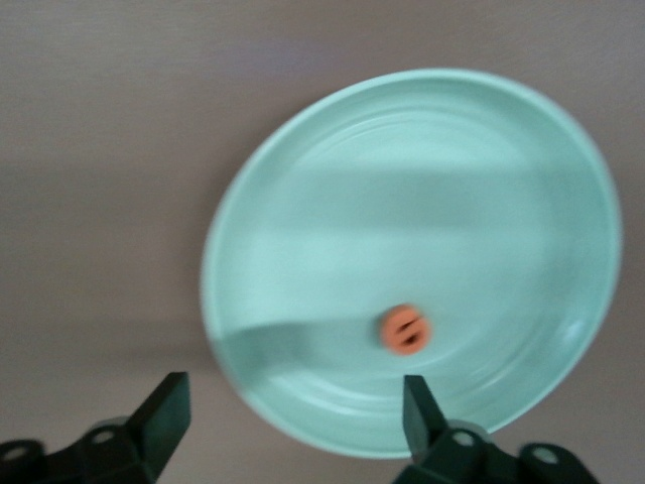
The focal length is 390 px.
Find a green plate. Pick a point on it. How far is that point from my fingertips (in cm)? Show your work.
Where the fingertips would meet: pixel (299, 385), depth ≈ 16.4 cm
Green plate: pixel (441, 191), depth ≈ 18.9 cm
Forward = object depth − fingertip depth = 18.9 − 16.4 = 2.5 cm
Right of the fingertips ≈ 6.8 cm
Down from the fingertips ≈ -8.5 cm
Distance = √(forward² + right² + down²) = √(2.5² + 6.8² + (-8.5)²) = 11.2 cm
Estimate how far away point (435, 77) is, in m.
0.154
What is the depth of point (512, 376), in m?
0.218
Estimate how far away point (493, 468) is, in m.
0.100
